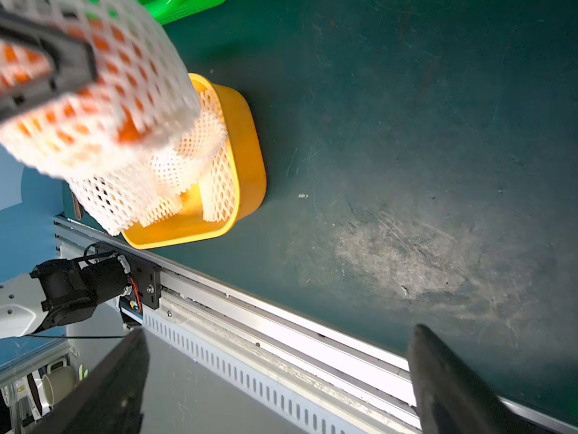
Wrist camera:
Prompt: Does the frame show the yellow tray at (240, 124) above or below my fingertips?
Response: above

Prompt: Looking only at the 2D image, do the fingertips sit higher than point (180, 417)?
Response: yes

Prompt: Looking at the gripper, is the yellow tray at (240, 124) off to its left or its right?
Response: left

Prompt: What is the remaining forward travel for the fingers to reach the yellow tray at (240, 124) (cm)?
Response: 26.3 cm

